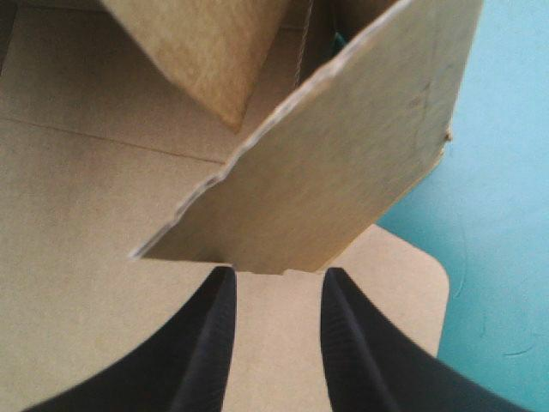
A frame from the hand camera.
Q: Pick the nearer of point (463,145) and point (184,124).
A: point (463,145)
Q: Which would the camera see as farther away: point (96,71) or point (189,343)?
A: point (96,71)
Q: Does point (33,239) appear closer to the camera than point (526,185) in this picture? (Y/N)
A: N
